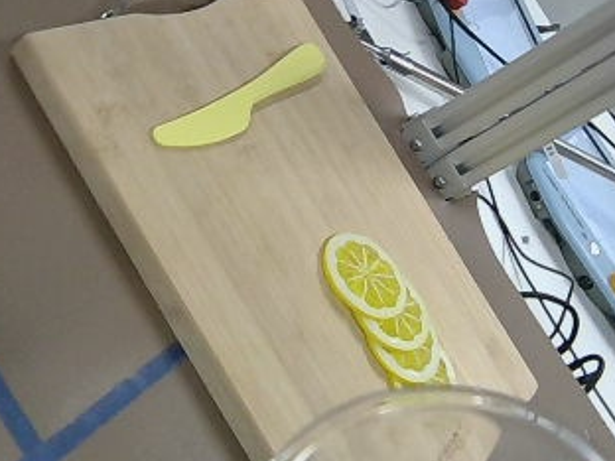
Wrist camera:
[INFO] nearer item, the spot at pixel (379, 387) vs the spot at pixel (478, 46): The spot at pixel (379, 387).
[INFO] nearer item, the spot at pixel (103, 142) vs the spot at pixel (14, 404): The spot at pixel (14, 404).
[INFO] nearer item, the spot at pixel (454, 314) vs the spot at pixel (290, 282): The spot at pixel (290, 282).
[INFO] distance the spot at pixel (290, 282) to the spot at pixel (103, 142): 0.127 m.
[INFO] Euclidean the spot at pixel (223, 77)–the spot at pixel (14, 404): 0.228 m.
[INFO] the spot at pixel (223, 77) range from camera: 0.534 m.
